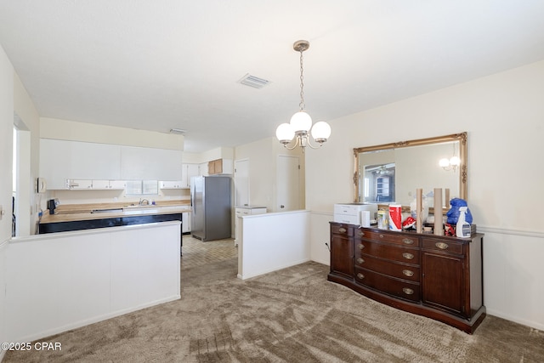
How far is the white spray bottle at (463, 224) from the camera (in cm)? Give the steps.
Edges: (463, 206), (463, 238)
True size ≈ 30.5 cm
Size in the image = 238 − 206 = 32 px
Focal length ≈ 250 px
Depth = focal length × true size / size in the image = 250 × 30.5 / 32 = 238.3 cm
